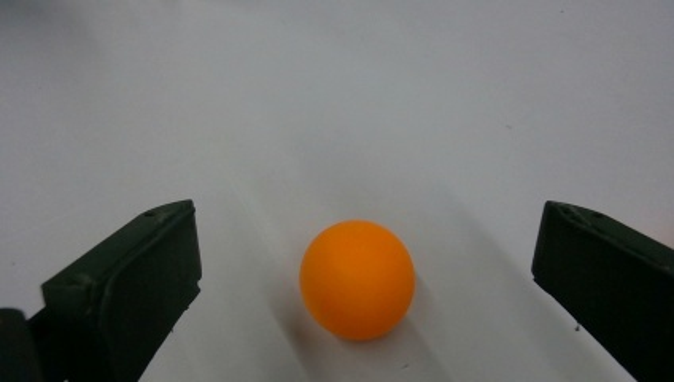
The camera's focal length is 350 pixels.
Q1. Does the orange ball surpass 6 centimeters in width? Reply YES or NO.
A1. NO

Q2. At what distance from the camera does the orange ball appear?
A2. 10.4 centimeters

